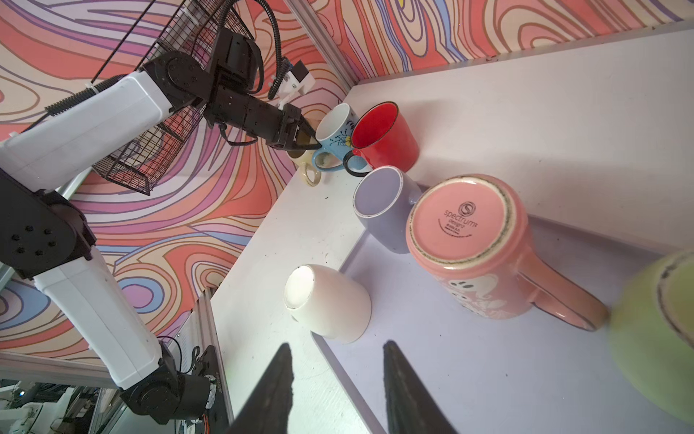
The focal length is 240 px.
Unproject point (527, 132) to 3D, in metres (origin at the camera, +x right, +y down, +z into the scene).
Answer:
(0.248, -0.100, 0.308)

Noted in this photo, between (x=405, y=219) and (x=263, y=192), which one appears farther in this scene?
(x=263, y=192)

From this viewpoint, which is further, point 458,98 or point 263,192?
point 263,192

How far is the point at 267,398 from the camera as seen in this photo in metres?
0.067

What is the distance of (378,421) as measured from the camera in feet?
0.858

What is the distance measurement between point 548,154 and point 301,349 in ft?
1.343

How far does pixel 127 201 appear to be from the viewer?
568mm

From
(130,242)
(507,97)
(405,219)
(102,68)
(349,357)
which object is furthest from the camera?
(130,242)

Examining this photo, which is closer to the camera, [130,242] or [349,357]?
[349,357]

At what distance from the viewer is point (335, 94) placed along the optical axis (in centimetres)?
75.6

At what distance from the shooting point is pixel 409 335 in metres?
0.283

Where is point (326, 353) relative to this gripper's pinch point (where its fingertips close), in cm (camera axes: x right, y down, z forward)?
(-0.8, 12.8, 24.1)

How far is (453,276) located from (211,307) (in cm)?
64.5

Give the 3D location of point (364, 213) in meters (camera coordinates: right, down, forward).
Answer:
(0.040, -0.004, 0.304)

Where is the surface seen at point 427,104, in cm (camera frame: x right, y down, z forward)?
(18.0, -19.9, 46.1)

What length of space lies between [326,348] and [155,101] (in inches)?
15.51

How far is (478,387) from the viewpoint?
0.222 m

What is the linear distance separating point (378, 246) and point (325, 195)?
206 millimetres

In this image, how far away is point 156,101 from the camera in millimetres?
328

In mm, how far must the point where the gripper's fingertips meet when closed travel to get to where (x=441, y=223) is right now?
144

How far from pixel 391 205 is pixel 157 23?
603 mm

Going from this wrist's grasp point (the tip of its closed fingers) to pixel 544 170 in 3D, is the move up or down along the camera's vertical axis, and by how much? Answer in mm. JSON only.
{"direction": "up", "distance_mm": 99}

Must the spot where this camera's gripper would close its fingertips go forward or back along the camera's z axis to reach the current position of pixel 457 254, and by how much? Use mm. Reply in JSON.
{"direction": "forward", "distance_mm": 82}

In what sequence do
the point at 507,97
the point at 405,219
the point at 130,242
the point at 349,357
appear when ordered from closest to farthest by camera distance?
1. the point at 405,219
2. the point at 349,357
3. the point at 507,97
4. the point at 130,242

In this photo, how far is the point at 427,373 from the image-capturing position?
25.2 cm

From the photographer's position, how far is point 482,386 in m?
0.221

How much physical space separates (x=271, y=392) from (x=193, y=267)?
0.730 m
